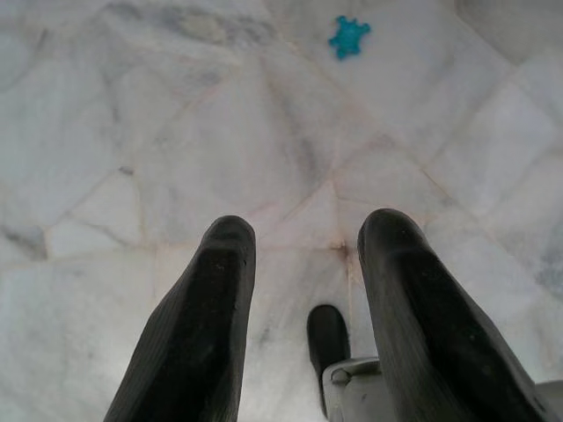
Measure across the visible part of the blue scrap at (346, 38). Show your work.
Actual size ≈ 9.5 cm
Edge pixels: (338, 59), (356, 18)
Apparent size = √((356 - 338)² + (59 - 18)²) = 45 px
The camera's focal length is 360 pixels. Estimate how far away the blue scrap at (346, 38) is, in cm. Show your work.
Distance from the camera = focal length · actual size / apparent size = 360 · 9.5 / 45 = 76.0 cm
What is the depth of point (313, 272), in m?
0.659
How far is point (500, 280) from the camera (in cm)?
65.4
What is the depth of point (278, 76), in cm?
73.8
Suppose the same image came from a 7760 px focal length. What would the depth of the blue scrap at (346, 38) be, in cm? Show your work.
Distance from the camera = focal length · actual size / apparent size = 7760 · 9.5 / 45 = 1638.2 cm
